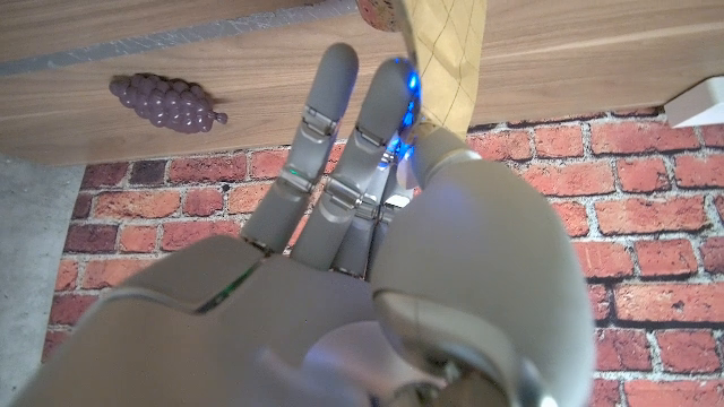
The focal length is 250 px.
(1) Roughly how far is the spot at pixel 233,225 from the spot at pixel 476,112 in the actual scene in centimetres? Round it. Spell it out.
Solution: Fifty-two centimetres.
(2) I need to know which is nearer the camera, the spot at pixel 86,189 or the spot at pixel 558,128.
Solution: The spot at pixel 558,128.
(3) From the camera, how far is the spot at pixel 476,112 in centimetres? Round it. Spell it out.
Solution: Forty-six centimetres.
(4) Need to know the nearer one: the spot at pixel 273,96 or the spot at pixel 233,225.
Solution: The spot at pixel 273,96.
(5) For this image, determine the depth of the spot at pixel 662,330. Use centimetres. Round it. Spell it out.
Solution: Forty-one centimetres.
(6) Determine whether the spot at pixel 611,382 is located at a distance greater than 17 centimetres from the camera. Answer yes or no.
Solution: Yes.
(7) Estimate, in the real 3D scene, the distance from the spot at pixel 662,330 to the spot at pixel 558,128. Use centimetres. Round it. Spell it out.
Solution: Thirty-six centimetres.
